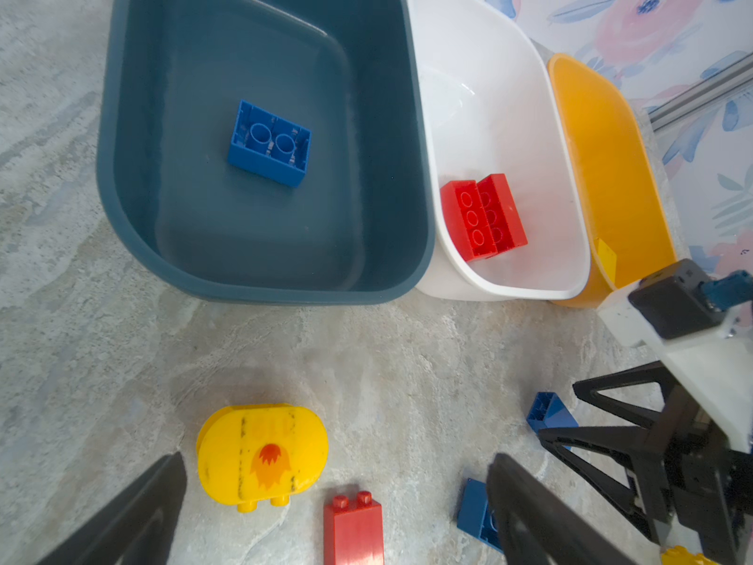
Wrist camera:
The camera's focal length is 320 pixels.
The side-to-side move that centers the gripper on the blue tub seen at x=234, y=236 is 61 mm to the left.
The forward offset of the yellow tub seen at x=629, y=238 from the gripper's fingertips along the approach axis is 281 mm.
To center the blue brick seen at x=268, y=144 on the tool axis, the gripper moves 40 mm to the left and 74 mm up.
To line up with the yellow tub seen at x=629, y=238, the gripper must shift right.
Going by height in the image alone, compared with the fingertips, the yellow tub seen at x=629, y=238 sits higher.
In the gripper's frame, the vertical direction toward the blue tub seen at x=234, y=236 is up.
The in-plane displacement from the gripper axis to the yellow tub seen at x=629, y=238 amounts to 340 mm to the right and 25 mm down.
